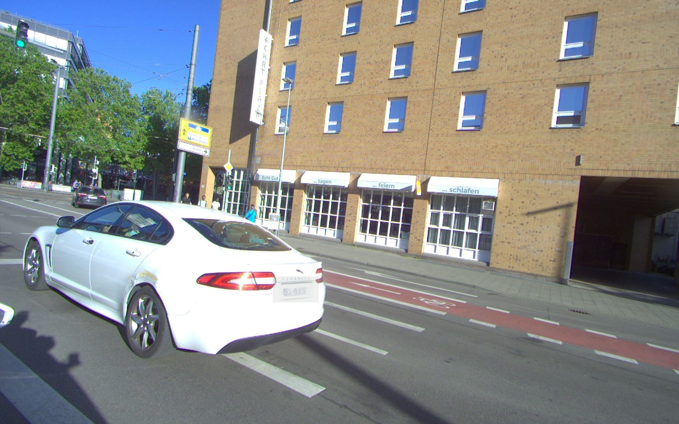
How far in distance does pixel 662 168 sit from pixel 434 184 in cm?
829

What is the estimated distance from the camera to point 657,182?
1398 centimetres

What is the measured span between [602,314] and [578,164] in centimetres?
684

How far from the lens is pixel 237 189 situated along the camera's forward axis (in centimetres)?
2827

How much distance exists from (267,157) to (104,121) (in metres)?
47.6

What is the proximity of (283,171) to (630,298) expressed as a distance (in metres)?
17.8

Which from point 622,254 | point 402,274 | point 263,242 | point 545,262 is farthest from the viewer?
point 622,254

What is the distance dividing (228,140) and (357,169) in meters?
11.0

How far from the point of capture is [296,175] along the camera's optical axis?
2152 cm

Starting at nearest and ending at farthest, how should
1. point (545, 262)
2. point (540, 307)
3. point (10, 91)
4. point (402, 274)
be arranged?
point (540, 307) < point (402, 274) < point (545, 262) < point (10, 91)

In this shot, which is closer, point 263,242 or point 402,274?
point 263,242

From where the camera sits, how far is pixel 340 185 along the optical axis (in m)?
19.4

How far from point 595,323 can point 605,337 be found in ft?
5.05

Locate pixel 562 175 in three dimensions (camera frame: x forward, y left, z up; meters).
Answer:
(14.35, -9.10, 1.84)

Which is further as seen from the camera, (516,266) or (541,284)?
(516,266)

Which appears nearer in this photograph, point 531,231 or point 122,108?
point 531,231

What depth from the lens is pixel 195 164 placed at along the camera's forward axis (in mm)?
38699

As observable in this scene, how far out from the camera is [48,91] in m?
49.2

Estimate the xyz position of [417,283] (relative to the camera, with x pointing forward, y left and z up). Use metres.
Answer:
(10.70, -2.34, -1.84)

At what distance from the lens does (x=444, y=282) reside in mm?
11911

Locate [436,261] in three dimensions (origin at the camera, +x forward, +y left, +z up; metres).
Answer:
(16.79, -4.59, -1.84)

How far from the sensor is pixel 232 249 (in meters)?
3.24

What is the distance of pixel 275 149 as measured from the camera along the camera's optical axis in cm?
2252
